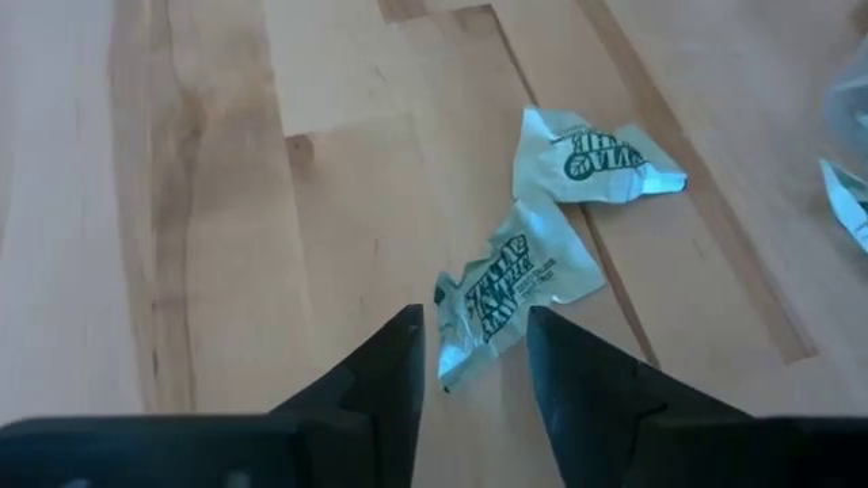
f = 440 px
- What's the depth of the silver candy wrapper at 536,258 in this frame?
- Roughly 12.5 centimeters
